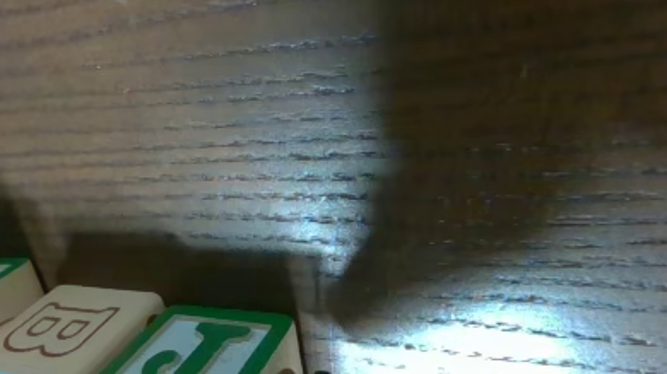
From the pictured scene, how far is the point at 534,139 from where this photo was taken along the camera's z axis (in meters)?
0.083

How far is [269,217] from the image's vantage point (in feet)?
0.330

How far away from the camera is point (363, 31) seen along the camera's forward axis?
0.084m

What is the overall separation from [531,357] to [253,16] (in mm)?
73

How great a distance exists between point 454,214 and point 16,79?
8.7cm

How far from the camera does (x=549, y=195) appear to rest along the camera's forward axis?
8.5 cm

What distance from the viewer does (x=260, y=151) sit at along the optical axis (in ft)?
0.315

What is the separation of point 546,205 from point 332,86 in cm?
3.7

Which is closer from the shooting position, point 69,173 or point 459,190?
point 459,190

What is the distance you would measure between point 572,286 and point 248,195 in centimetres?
5.6

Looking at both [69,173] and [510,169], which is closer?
[510,169]

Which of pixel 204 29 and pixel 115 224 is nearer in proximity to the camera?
pixel 204 29

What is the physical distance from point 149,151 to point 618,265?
81 millimetres

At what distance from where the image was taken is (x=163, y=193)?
0.345ft

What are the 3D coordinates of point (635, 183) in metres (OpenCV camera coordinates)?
(0.042, 0.000, 0.081)

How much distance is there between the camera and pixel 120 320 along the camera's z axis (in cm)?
10.6

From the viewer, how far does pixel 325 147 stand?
0.302 feet

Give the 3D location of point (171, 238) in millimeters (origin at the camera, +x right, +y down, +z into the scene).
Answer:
(-32, 10, 109)

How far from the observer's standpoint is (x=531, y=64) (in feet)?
0.260

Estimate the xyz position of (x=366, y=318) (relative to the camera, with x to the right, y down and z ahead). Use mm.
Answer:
(6, 24, 102)

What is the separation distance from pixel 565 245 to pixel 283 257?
0.156 feet
